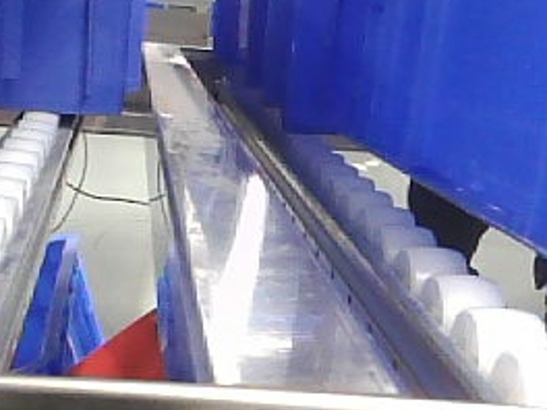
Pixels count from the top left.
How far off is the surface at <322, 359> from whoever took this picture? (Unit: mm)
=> The depth is 297 mm.
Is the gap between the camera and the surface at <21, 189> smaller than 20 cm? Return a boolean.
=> False
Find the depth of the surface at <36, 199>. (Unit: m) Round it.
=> It's 0.48 m away.
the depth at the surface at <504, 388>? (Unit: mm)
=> Close to 301 mm.
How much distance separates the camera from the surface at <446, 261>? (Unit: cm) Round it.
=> 40 cm, roughly.
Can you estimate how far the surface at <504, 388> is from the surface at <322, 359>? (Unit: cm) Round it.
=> approx 5 cm
